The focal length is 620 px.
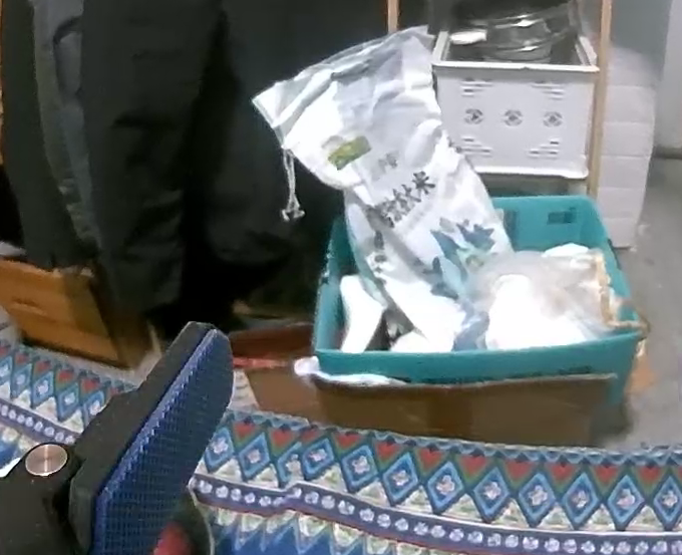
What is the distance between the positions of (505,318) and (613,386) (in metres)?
0.15

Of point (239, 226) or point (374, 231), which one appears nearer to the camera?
point (374, 231)

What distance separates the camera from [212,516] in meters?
0.49

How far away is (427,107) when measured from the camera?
0.70m

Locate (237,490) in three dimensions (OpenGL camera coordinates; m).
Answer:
(-0.094, -0.184, -0.509)

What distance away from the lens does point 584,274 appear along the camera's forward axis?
0.58 m

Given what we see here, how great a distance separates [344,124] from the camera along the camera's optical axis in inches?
24.83

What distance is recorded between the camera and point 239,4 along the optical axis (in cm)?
63.4

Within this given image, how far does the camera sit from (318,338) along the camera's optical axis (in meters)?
0.66

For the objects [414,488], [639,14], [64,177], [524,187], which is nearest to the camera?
[414,488]

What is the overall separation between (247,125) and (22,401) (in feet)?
1.35

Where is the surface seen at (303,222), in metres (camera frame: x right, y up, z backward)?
(-0.047, 0.067, -0.761)

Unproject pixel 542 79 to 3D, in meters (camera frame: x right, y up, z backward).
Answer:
(0.256, 0.252, -0.734)

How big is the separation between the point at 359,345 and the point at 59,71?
1.559 ft

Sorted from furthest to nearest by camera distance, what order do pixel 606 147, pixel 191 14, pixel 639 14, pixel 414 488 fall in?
pixel 606 147 → pixel 639 14 → pixel 191 14 → pixel 414 488

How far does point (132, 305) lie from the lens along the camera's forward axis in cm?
78.0

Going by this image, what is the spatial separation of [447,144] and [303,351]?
1.347ft

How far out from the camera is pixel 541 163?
2.656 feet

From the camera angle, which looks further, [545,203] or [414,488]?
[545,203]

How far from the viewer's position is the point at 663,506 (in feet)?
1.39

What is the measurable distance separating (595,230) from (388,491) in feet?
1.52

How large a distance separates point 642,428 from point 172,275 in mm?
750

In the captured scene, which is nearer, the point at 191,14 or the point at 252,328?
the point at 191,14
